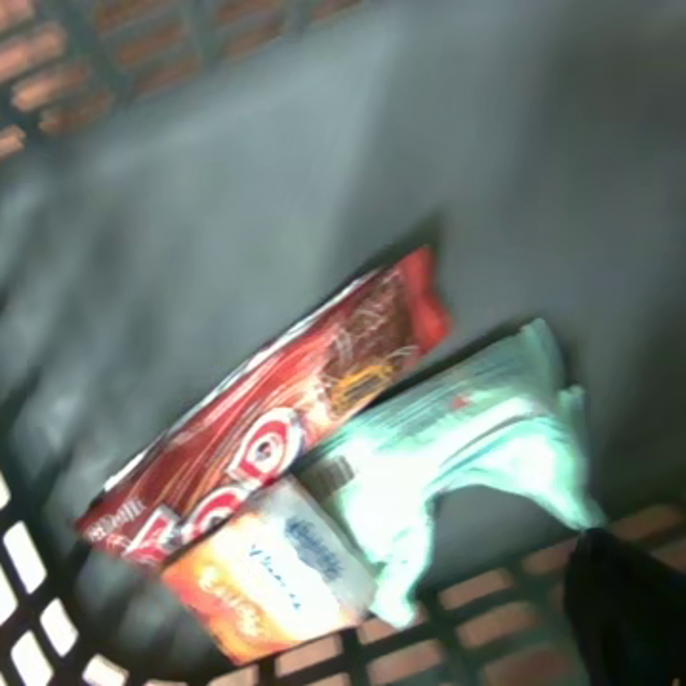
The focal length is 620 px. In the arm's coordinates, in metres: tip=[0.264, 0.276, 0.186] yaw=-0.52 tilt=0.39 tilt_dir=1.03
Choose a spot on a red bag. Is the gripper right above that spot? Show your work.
Red bag: at (298, 389)
Spot straight below the gripper: (269, 414)
Error right in the image ≈ 0.010 m
Error up in the image ≈ 0.008 m
Image right, in the arm's axes = (cos(yaw), sin(yaw)) = (cos(-0.52), sin(-0.52)) = (0.868, -0.497)
Image up, in the arm's axes = (-sin(yaw), cos(yaw)) = (0.497, 0.868)
Move = error right × image right + error up × image up = 0.010 × (0.868, -0.497) + 0.008 × (0.497, 0.868) = (0.013, 0.002) m
Target = tip + move = (0.264, 0.276) + (0.013, 0.002) = (0.277, 0.278) m
Length of the move = √(0.013² + 0.002²) = 0.013 m
Lined up (within 0.02 m)? 0.013 < 0.02, so yes
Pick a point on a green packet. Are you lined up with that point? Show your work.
Green packet: at (481, 429)
Spot straight below the gripper: (269, 414)
Error right in the image ≈ 0.075 m
Error up in the image ≈ -0.004 m
Image right, in the arm's axes = (cos(yaw), sin(yaw)) = (cos(-0.52), sin(-0.52)) = (0.868, -0.497)
Image up, in the arm's axes = (-sin(yaw), cos(yaw)) = (0.497, 0.868)
Move = error right × image right + error up × image up = 0.075 × (0.868, -0.497) + (-0.004) × (0.497, 0.868) = (0.063, -0.041) m
Target = tip + move = (0.264, 0.276) + (0.063, -0.041) = (0.327, 0.235) m
Length of the move = √(0.063² + (-0.041)²) = 0.075 m
Lined up (within 0.02 m)? 0.075 ≥ 0.02, so no
